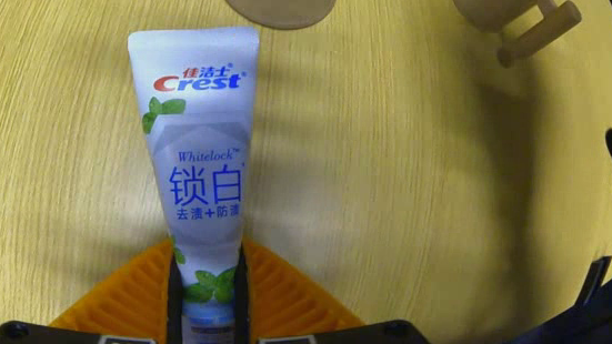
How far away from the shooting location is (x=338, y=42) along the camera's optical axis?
8.44 inches

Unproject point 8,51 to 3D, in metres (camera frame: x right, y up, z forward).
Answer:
(-0.184, 0.079, 0.151)

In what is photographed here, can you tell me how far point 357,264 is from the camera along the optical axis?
0.212 m

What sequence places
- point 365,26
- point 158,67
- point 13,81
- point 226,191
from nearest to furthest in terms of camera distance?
point 158,67, point 226,191, point 13,81, point 365,26

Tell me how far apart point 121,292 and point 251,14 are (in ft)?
0.606

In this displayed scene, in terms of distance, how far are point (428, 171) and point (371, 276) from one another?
8.4 cm

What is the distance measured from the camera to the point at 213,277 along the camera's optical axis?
0.403 ft

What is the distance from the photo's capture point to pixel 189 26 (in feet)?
0.610

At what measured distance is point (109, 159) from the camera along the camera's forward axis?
17.2 cm

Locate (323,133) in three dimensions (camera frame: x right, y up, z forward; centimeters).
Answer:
(1.1, 2.5, 20.8)

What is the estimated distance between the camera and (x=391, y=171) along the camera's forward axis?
22.1cm

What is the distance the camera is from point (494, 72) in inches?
10.22

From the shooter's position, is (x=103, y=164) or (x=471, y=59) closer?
(x=103, y=164)

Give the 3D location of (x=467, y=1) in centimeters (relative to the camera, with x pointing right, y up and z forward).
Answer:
(14.4, 14.6, 24.3)

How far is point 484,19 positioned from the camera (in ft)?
0.809

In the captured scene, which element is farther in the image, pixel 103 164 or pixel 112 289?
pixel 103 164

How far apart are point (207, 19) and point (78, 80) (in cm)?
9.0

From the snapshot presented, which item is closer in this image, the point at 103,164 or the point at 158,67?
the point at 158,67

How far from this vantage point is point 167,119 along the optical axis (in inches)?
3.57

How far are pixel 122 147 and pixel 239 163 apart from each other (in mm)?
105

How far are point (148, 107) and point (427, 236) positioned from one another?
0.201m

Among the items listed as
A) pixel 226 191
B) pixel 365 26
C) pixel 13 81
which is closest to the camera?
pixel 226 191

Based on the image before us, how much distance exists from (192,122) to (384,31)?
0.185 meters
